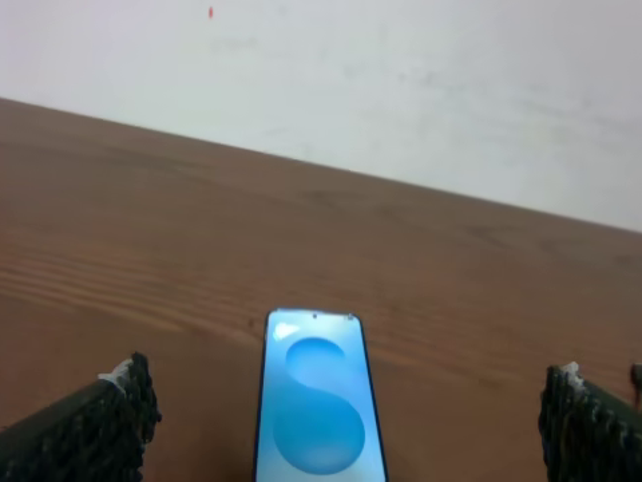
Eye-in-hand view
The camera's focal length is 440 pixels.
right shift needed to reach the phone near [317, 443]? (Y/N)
N
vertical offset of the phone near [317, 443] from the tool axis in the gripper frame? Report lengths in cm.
14.6cm down
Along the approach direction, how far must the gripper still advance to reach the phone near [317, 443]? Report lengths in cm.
10.6cm
